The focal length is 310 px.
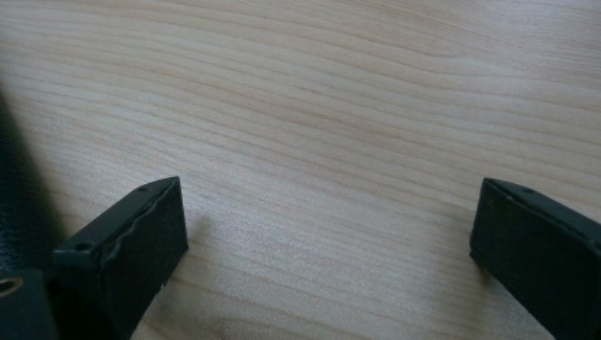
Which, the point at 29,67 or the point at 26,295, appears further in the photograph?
the point at 29,67

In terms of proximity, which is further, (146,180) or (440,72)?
(440,72)

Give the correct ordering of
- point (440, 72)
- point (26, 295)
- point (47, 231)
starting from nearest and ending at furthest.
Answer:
point (26, 295)
point (47, 231)
point (440, 72)

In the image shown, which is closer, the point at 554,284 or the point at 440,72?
the point at 554,284

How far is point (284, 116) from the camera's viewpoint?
0.120m

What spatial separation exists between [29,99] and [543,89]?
21.1cm

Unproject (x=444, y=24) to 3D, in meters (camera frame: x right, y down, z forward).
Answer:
(0.067, -0.068, 0.143)

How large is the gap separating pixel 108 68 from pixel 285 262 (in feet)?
0.371

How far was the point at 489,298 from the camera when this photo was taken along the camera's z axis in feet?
0.298

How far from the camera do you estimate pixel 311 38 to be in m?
0.139

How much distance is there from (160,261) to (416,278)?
2.85 inches

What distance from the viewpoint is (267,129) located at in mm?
117

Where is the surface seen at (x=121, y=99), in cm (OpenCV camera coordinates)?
(-7.3, -2.8, 12.4)

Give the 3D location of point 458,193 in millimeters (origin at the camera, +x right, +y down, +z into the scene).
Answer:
(55, 8, 106)

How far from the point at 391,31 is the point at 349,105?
0.158ft

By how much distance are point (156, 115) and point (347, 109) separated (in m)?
0.075

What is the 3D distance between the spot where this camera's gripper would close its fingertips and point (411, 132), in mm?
40

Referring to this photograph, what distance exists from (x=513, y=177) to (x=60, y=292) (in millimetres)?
132

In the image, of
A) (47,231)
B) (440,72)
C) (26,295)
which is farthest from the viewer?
(440,72)

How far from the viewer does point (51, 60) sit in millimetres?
135

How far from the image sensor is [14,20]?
147mm

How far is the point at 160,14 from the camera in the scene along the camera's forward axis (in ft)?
0.485

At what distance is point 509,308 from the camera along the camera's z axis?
9.0 centimetres

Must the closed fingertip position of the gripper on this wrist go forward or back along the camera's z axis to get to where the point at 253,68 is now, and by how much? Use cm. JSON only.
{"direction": "forward", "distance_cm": 1.9}

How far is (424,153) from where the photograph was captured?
112 millimetres

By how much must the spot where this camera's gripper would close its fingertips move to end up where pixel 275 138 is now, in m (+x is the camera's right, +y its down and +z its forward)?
(-0.018, -0.018, 0.003)

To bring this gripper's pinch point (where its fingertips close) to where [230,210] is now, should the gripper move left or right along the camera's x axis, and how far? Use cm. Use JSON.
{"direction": "left", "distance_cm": 3.2}
